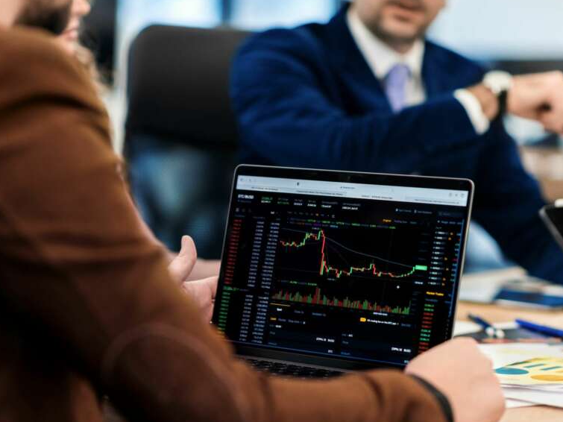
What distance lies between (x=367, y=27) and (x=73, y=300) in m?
1.40

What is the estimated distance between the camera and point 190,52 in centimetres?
187

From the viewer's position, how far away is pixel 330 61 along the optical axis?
1.81m

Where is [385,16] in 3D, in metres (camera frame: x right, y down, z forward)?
(0.22, -0.41, 1.82)

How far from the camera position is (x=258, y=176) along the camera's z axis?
105 centimetres

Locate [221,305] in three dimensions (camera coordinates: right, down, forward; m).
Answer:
(-0.07, 0.11, 1.01)

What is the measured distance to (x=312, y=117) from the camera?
1.64 meters

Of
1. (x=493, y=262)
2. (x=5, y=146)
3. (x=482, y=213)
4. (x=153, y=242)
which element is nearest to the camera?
(x=5, y=146)

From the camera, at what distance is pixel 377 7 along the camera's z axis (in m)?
1.82

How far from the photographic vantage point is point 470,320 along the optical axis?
134 cm

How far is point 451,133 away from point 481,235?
13.8ft

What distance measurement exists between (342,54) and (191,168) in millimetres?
405

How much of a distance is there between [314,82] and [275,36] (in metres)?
0.13

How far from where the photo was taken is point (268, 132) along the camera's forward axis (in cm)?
167

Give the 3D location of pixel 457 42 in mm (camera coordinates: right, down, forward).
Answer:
(1620, -1555, 8019)

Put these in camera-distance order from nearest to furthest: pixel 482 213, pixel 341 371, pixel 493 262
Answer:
pixel 341 371
pixel 482 213
pixel 493 262

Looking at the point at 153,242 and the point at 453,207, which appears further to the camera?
the point at 453,207

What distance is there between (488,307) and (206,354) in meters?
0.96

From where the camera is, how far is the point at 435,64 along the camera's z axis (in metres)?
1.88

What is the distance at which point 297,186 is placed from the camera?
3.37 ft

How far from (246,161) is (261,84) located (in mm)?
158

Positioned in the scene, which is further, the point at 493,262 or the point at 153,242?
the point at 493,262

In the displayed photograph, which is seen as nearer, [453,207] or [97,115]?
[97,115]
